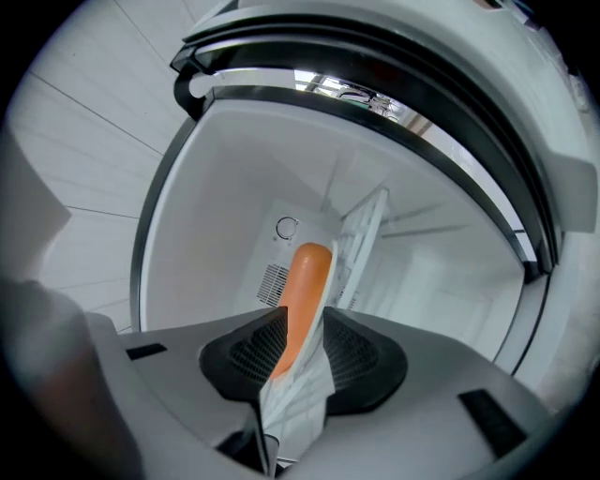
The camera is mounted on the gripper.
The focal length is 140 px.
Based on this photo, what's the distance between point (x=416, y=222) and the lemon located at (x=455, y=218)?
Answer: not in the image
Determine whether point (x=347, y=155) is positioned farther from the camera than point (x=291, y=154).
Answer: no
